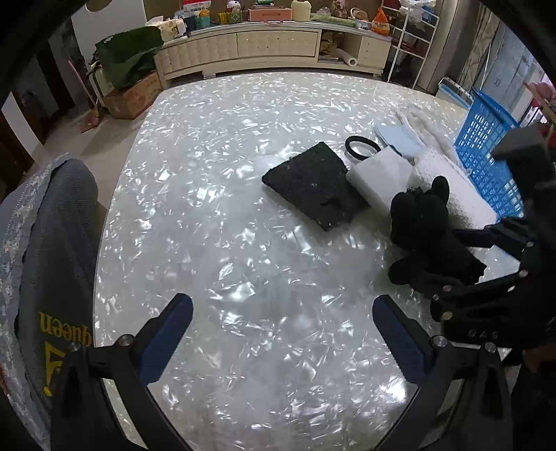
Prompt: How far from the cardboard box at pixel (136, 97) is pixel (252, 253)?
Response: Approximately 138.3 centimeters.

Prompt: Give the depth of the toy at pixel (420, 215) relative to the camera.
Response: Approximately 14.8 centimeters.

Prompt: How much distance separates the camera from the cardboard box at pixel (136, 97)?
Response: Approximately 87.0 centimeters.

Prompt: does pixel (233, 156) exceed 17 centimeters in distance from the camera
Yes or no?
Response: Yes.

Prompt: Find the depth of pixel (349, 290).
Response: Approximately 16.8 centimeters.

